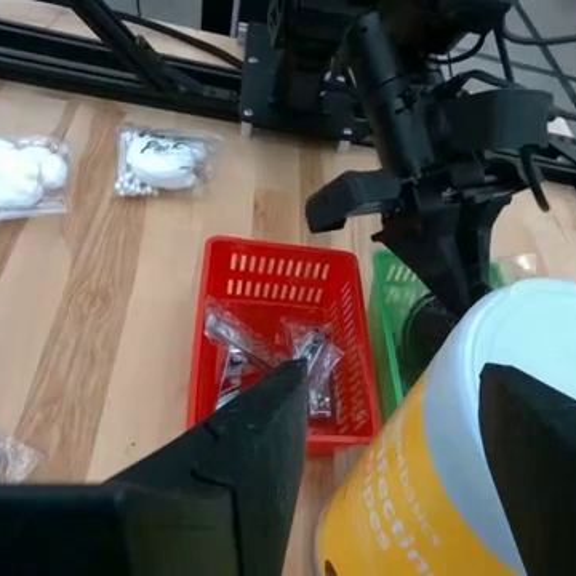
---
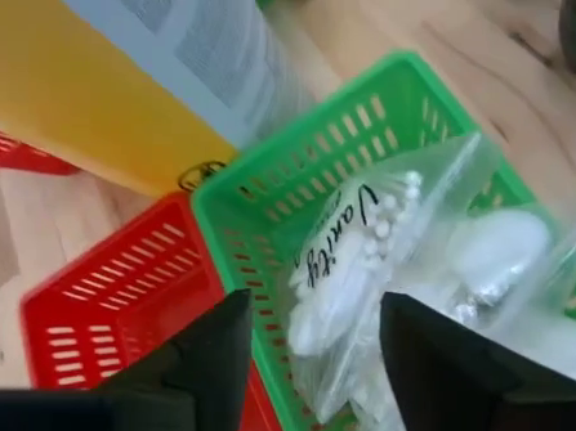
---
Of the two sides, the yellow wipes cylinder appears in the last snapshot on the left.
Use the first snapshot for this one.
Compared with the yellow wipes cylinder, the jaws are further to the left in the image.
